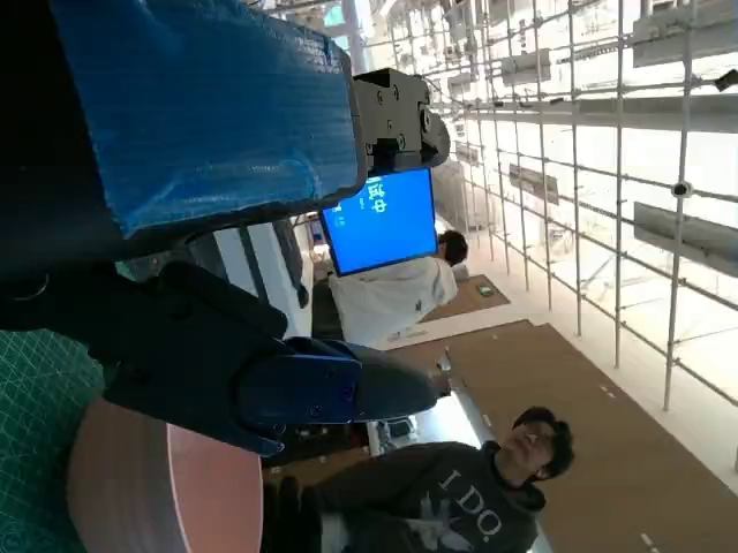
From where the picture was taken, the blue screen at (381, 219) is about 1.36 m away.
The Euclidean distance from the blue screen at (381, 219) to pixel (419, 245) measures 0.17 m.
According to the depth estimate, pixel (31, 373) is 0.28 m from the camera.
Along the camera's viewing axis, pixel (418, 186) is 1.34 m out.
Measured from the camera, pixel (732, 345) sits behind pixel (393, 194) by 1.38 m.
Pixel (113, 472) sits 0.24 m from the camera.
